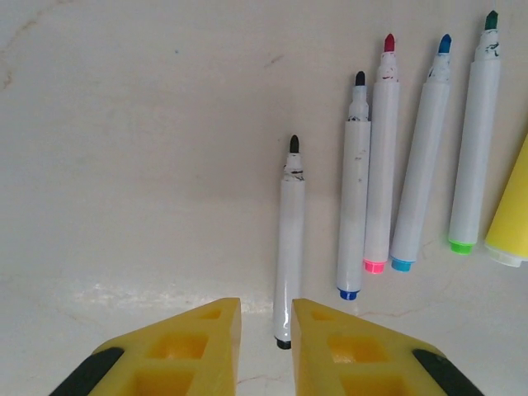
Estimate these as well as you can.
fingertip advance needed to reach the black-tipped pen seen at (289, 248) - 1.5 in
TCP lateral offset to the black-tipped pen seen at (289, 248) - right: 0.4 in
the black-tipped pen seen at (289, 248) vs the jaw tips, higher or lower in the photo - higher
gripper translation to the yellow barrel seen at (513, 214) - right: 3.7 in / up: 0.5 in / forward: 1.5 in
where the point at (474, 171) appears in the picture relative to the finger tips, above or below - above
